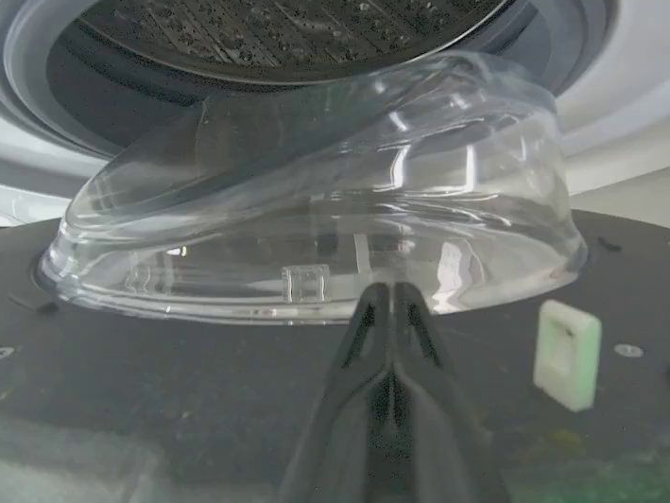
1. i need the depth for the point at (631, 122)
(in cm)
32.0 centimetres.
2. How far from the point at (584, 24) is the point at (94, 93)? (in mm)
I'd say 307 millimetres.
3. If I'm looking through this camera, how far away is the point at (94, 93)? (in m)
Maybe 0.333 metres.
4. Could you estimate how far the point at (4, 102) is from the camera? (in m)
About 0.248 metres from the camera.
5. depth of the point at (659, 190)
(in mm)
Around 541 millimetres.
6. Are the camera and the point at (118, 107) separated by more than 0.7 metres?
No.
